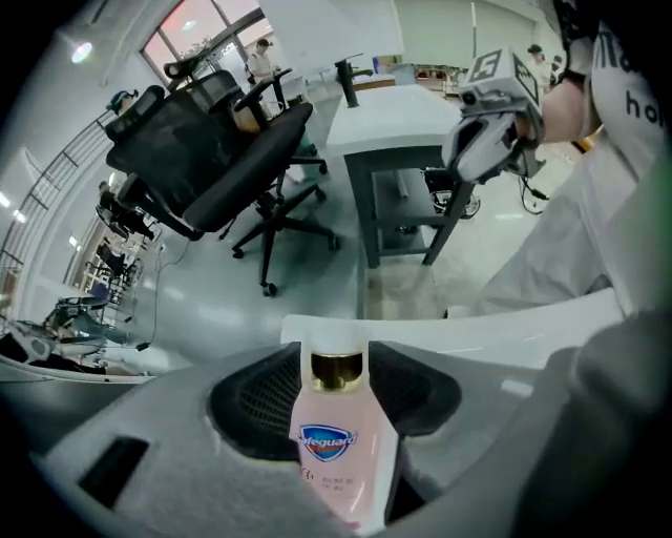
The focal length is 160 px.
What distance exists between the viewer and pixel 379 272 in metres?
0.984

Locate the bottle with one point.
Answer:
(334, 451)

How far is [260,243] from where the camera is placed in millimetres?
933

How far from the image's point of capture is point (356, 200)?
20.00 inches

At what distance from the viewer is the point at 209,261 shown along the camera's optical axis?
1.043m

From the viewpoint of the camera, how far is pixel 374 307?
913 millimetres

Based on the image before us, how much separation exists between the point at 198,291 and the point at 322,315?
1.009 m

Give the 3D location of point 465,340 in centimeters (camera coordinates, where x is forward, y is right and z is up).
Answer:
(10.2, 10.6, -6.4)

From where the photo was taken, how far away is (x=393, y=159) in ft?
1.152

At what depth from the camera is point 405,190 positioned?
621mm

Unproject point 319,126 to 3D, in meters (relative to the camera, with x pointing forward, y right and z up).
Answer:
(1.707, -0.222, 1.817)

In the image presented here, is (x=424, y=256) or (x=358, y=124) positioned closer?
(x=358, y=124)

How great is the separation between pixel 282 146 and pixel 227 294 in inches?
34.14

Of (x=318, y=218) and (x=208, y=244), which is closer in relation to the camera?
(x=318, y=218)

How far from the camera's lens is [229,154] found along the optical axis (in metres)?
0.647

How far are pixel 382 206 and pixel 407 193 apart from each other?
0.128 metres

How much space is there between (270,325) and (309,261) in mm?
364

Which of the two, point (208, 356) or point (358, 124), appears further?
point (208, 356)
